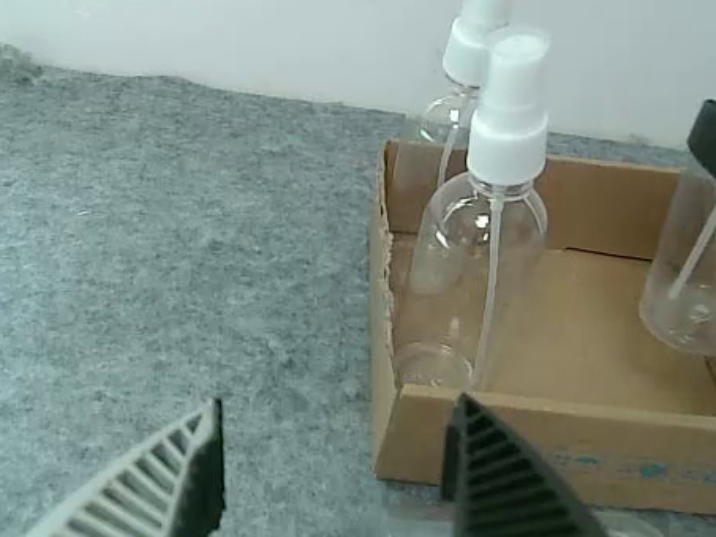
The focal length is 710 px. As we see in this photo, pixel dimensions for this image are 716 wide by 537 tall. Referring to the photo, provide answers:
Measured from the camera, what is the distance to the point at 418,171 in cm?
35.0

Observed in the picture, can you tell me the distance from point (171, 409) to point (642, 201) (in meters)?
0.25

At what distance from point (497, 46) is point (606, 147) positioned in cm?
30.9

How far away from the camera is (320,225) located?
0.38 m

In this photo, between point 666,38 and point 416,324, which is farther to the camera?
point 666,38

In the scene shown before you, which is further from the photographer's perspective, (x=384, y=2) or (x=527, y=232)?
(x=384, y=2)

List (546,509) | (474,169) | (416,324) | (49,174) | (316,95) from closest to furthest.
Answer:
1. (546,509)
2. (474,169)
3. (416,324)
4. (49,174)
5. (316,95)

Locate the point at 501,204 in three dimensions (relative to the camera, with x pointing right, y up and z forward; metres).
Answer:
(0.046, 0.021, 0.237)

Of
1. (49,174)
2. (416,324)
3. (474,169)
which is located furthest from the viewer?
(49,174)

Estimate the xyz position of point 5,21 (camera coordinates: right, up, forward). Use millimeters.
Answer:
(-226, 159, 451)

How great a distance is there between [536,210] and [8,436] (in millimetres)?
207

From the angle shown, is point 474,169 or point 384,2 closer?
point 474,169

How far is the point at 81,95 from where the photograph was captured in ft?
1.46

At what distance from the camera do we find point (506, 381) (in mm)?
315

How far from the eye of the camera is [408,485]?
0.881 feet

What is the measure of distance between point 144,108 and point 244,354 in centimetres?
21.2

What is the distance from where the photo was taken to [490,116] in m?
0.22

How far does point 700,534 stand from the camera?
10.79 inches

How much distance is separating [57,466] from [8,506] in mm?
21

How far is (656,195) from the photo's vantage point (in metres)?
0.36

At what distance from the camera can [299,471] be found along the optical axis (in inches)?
10.47

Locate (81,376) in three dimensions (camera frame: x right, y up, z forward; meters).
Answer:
(-0.113, -0.044, 0.282)

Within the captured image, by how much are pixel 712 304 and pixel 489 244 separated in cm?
8.7
